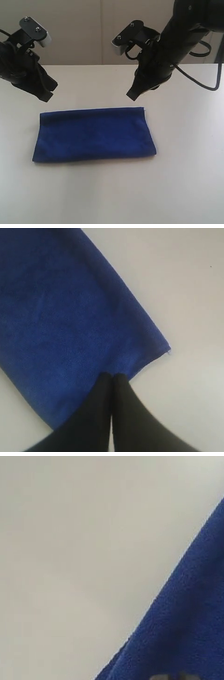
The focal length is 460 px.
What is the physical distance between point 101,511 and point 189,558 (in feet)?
0.294

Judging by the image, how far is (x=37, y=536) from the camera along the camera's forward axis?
1.178 feet

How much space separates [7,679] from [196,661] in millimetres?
128

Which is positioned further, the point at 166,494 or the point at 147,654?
the point at 166,494

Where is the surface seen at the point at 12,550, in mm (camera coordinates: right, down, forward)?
(-74, -13, 360)

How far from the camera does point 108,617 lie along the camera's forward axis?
1.032 feet

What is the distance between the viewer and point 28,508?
0.372 metres

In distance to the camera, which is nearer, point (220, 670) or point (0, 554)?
point (220, 670)

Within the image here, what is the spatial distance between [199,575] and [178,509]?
6.4 centimetres

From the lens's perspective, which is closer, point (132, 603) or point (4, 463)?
point (132, 603)

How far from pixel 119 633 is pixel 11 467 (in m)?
0.174

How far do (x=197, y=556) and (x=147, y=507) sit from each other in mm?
68

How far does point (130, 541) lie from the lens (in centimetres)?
33.5

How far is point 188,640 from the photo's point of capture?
0.927 feet

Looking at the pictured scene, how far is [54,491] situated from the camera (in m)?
0.372

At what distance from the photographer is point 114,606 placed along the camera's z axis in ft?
1.038

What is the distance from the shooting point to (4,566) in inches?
14.00

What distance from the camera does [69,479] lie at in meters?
0.373

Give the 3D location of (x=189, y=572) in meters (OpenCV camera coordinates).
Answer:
(0.049, 0.003, 0.291)

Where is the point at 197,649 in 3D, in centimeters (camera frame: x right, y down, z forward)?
(5.3, 5.1, 28.1)

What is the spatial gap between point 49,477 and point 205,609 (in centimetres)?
17.2
